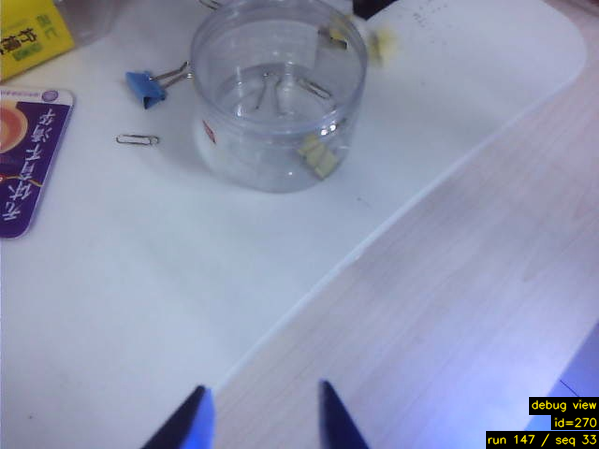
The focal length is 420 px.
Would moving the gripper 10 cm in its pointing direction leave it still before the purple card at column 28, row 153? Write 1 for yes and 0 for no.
1
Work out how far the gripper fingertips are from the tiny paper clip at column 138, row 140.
24 cm
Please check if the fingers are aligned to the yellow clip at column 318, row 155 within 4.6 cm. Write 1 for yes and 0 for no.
1
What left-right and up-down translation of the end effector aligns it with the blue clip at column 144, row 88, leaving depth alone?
10 cm left, 2 cm up
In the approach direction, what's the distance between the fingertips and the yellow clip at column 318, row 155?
21 cm
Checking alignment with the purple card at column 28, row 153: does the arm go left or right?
left
